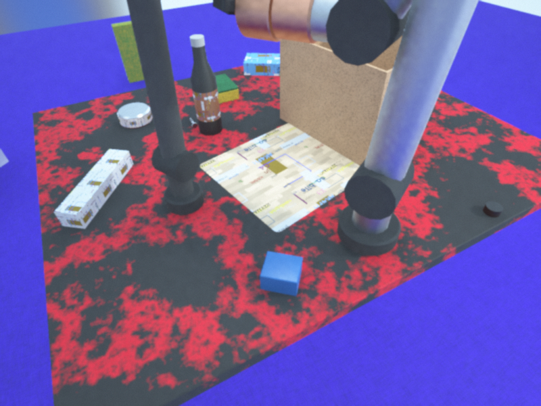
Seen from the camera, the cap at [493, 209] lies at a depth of 26.1 inches.
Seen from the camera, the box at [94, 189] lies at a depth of 27.1 inches.
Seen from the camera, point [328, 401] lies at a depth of 45.1 inches.
